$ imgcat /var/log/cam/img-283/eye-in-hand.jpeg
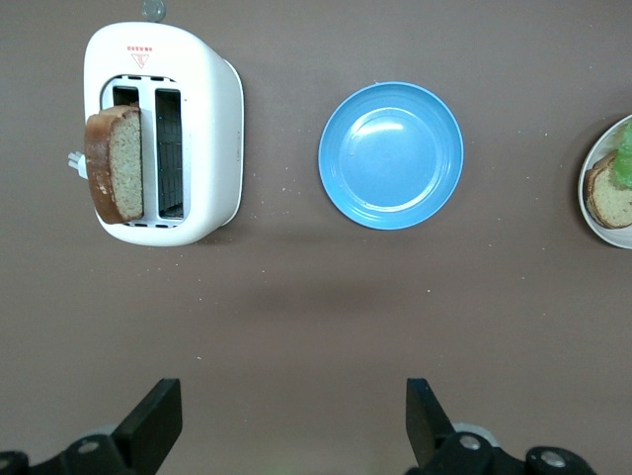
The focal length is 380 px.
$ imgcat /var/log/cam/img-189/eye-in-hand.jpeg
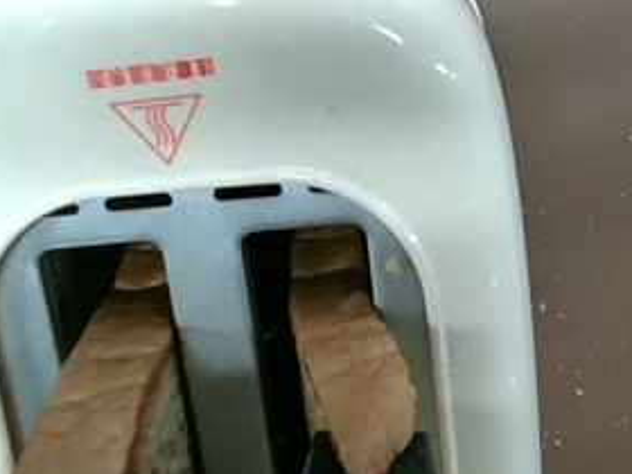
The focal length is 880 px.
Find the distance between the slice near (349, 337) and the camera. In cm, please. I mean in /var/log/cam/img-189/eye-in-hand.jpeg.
16.9 centimetres
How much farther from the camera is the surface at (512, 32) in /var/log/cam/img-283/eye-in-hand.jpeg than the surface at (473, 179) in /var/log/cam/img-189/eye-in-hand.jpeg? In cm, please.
33.8 centimetres
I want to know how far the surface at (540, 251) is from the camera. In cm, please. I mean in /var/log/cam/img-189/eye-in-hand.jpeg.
33.4 centimetres
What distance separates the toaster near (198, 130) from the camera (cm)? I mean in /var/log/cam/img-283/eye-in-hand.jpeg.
37.9 centimetres
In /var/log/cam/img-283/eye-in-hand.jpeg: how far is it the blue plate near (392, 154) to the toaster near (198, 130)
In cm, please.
27.2 centimetres
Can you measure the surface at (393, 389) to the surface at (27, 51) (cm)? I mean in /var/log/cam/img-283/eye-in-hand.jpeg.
72.3 centimetres
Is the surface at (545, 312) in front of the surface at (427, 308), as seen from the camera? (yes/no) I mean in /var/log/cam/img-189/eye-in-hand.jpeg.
no
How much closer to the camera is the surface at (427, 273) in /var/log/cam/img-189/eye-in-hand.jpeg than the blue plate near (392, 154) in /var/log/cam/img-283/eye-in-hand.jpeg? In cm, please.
36.4 centimetres
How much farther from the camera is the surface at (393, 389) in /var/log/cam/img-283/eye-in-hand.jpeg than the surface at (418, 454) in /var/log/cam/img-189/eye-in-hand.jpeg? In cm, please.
47.5 centimetres
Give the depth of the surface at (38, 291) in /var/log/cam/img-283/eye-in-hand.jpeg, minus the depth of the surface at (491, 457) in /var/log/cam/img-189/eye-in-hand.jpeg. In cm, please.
39.9 centimetres
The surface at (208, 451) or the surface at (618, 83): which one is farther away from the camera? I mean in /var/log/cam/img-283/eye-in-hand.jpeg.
the surface at (208, 451)
